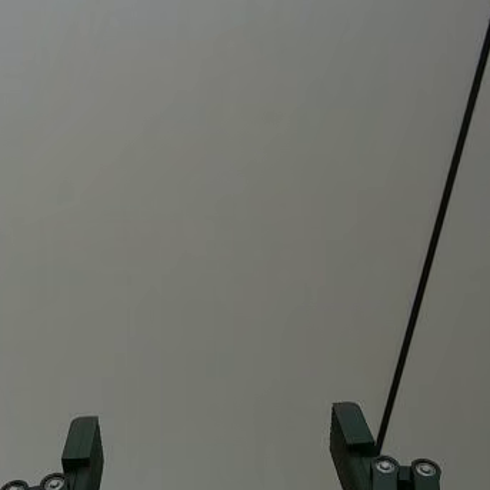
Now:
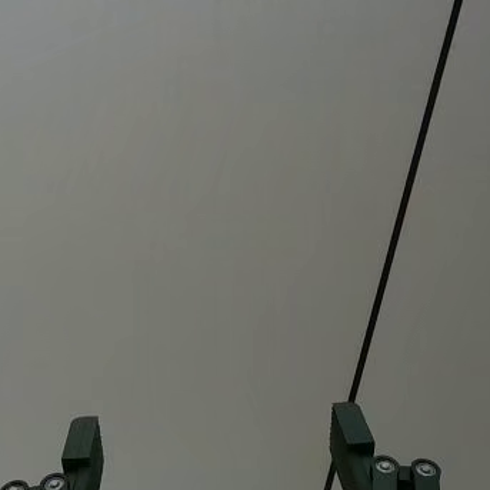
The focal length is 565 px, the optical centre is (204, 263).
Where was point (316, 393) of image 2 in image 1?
[350, 400]
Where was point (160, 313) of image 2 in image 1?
[185, 317]
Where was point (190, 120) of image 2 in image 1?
[217, 113]
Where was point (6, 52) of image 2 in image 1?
[21, 43]
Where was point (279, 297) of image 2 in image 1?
[311, 299]
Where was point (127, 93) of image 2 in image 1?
[150, 85]
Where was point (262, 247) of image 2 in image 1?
[293, 247]
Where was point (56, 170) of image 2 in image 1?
[74, 167]
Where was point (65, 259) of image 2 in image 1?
[83, 261]
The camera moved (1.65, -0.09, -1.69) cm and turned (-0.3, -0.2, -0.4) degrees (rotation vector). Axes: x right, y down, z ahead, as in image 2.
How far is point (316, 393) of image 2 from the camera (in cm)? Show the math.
Match in image 1: (350, 400)
Lens distortion: small
Corrected for the turn = (350, 400) rotated by (0.3, 0.2, 0.4) degrees = (351, 398)
Disparity in x = 351 - 316 = 35 px
Pixels from centre = 351 - 204 = 147 px
Depth = (focal length * move right - pixels from centre * move ahead) / disparity = (565 * 1.65 - 147 * (-1.69)) / 35 = (932.25 - (-248.43)) / 35 = 1180.68 / 35 = 33.7 cm
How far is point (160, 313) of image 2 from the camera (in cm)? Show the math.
Match in image 1: (185, 317)
Lens distortion: small
Corrected for the turn = (185, 317) rotated by (0.3, 0.2, 0.4) degrees = (187, 314)
Disparity in x = 187 - 160 = 27 px
Pixels from centre = 187 - 204 = -17 px
Depth = (focal length * move right - pixels from centre * move ahead) / disparity = (565 * 1.65 - (-17) * (-1.69)) / 27 = (932.25 - 28.73) / 27 = 903.52 / 27 = 33.5 cm
